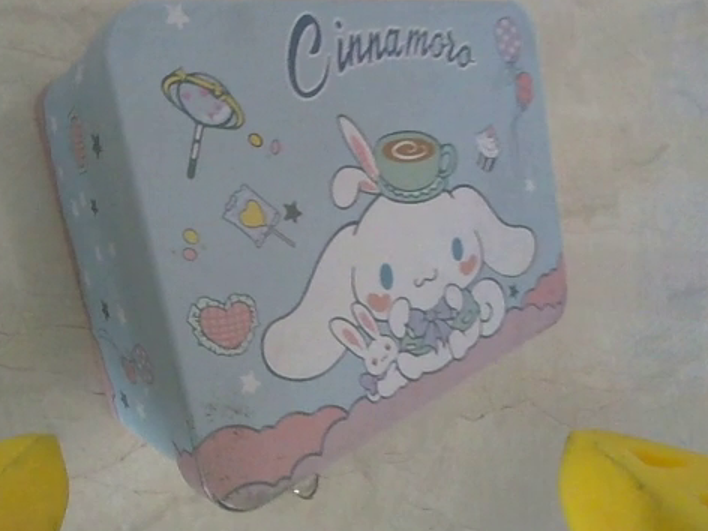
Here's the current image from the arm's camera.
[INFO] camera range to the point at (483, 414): 34.2 centimeters
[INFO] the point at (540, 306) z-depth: 24.0 centimeters
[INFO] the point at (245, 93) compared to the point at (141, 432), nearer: the point at (245, 93)
